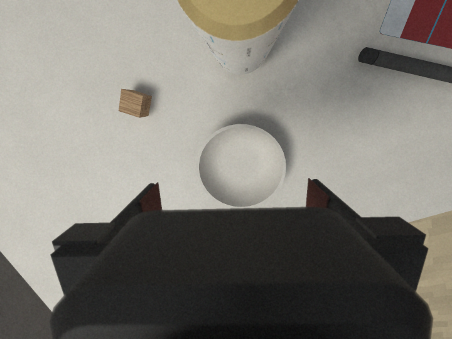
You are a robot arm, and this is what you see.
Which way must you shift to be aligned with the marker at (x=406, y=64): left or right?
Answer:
For the marker at (x=406, y=64), it's right.
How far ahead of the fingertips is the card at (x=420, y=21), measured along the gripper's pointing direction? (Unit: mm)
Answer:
Close to 98 millimeters.
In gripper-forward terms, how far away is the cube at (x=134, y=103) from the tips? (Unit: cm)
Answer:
Close to 9.3 centimeters.
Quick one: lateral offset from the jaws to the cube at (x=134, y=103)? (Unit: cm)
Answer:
Should be 9.4 centimeters to the left.
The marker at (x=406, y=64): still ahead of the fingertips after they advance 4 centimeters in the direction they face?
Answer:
Yep.
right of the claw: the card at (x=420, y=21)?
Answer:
Yep.
